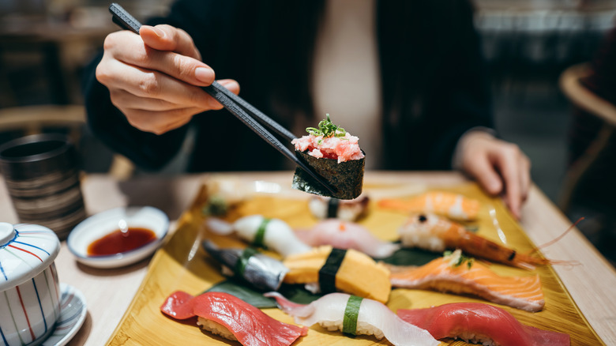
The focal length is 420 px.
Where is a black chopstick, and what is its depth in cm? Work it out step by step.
Position in the image: (234, 104)
Edges: (110, 5), (336, 191)
Size in pixels = sqrt((336 - 110)^2 + (191 - 5)^2) = 293 px
True size: about 17.8 cm
Depth = focal length * true size / size in pixels = 420 * 17.8 / 293 = 25.5 cm
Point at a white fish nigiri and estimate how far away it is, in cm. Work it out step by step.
Position in the image: (261, 233)
Edges: (207, 220), (311, 247)
Size in pixels = sqrt((311 - 207)^2 + (247 - 220)^2) = 107 px
True size: about 8.8 cm
Depth = focal length * true size / size in pixels = 420 * 8.8 / 107 = 34.5 cm
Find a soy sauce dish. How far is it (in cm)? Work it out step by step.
Position in the image: (118, 236)
Edges: (69, 249), (168, 223)
Size in pixels = sqrt((168 - 69)^2 + (249 - 223)^2) = 102 px
True size: about 7.9 cm
Depth = focal length * true size / size in pixels = 420 * 7.9 / 102 = 32.5 cm
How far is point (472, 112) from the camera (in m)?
0.496
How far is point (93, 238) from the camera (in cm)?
32.0
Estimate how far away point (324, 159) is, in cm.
24.7
